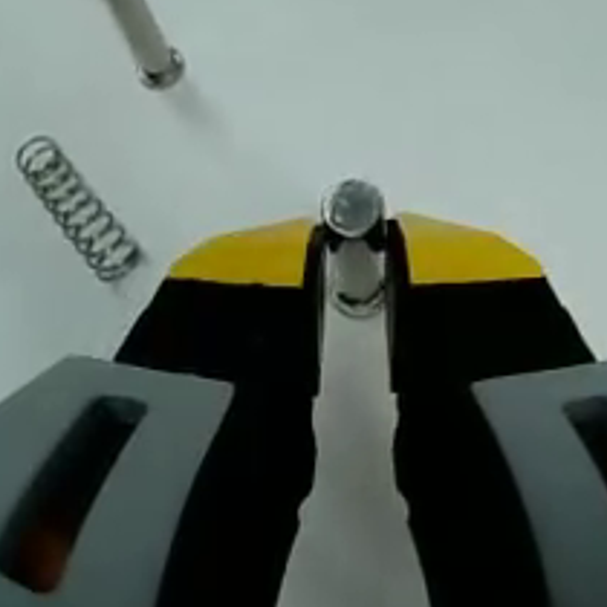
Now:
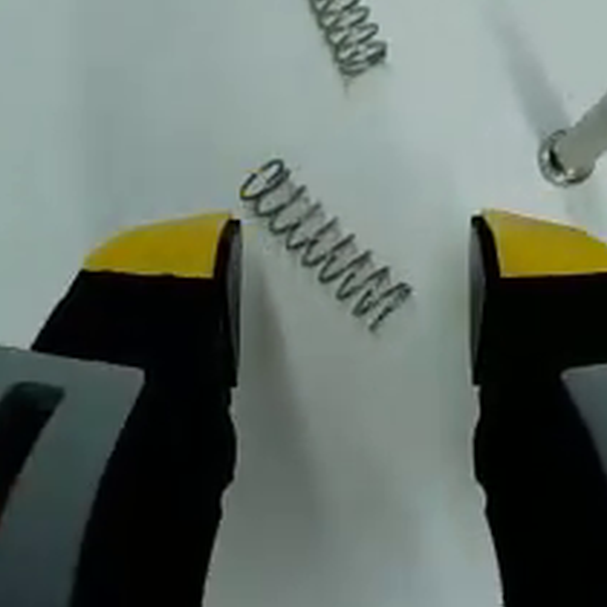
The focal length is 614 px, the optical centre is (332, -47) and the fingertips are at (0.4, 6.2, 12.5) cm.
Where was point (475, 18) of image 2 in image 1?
[219, 179]
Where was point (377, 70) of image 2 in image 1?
[138, 268]
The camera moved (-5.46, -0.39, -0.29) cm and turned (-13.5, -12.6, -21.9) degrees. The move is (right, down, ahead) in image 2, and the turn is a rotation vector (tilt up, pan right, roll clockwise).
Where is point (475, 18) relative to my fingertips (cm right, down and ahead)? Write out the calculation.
In image 1: (219, 179)
Lens distortion: too large to triangulate
Estimated depth ≈ 19.0 cm
Right of the camera = (x - centre x) × depth / focal length = (475 - 332) × 19.0 / 614 = 4.4 cm
Down from the camera = (y - centre y) × depth / focal length = (18 - (-47)) × 19.0 / 614 = 2.0 cm
Offset = (right, down, depth) - fingertips = (4.4, 2.0, 19.0) - (0.4, 6.2, 12.5) = (4.0, -4.2, 6.5) cm
Between the fingers? no
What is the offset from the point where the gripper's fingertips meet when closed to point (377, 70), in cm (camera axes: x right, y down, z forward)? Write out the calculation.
In image 1: (138, 268)
Lens distortion: too large to triangulate
Estimated depth ≈ 18.0 cm
Right of the camera = (x - centre x) × depth / focal length = (377 - 332) × 18.0 / 614 = 1.3 cm
Down from the camera = (y - centre y) × depth / focal length = (70 - (-47)) × 18.0 / 614 = 3.4 cm
Offset = (right, down, depth) - fingertips = (1.3, 3.4, 18.0) - (0.4, 6.2, 12.5) = (0.9, -2.8, 5.5) cm
Between the fingers? no
